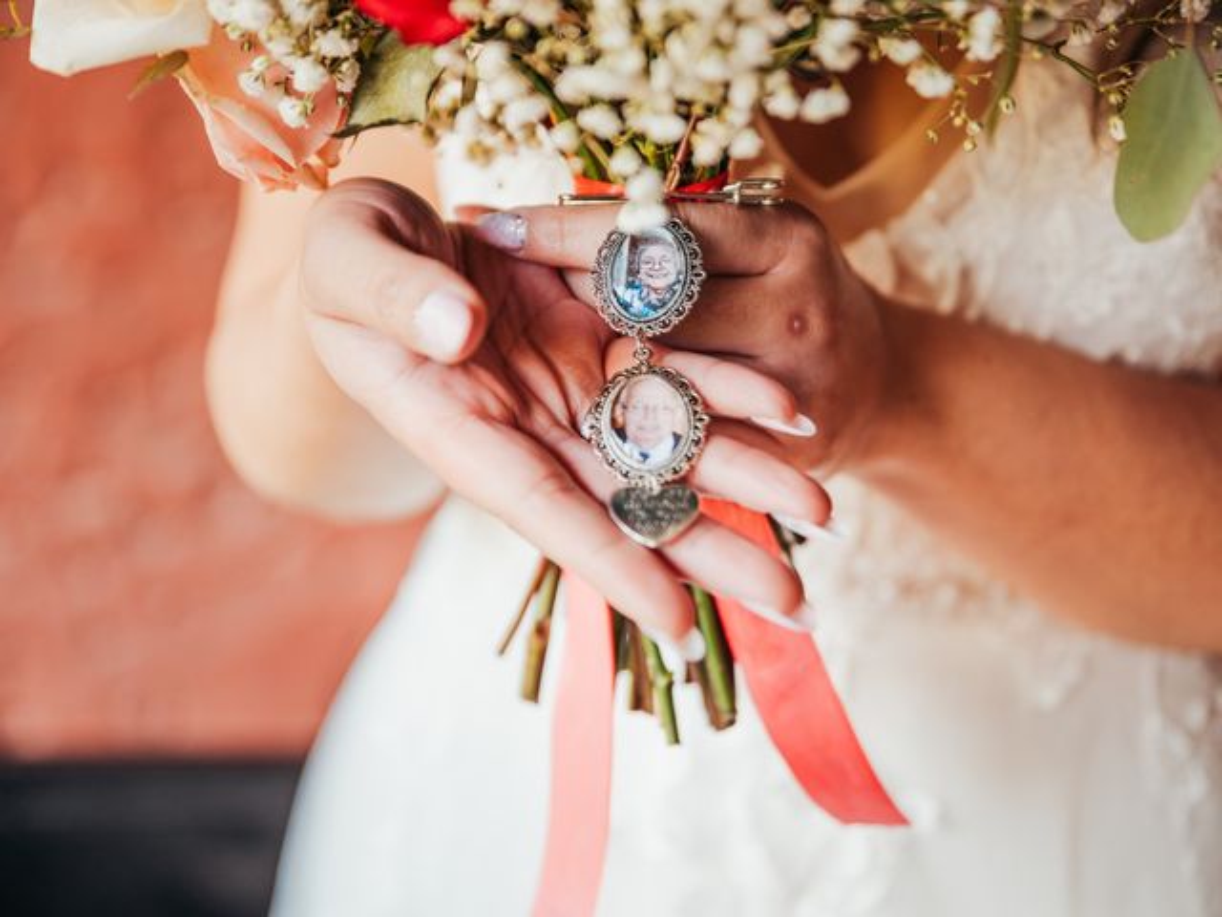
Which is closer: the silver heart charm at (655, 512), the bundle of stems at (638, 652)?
It's the silver heart charm.
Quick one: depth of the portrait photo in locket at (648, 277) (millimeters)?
Estimated at 432 mm.
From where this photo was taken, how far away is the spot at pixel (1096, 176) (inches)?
22.3 in.
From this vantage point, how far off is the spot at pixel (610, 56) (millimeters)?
It's about 388 mm away.
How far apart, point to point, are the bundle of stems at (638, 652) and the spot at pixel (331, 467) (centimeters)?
Around 19.9 cm.
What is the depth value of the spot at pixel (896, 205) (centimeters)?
Maybe 56.9 cm.
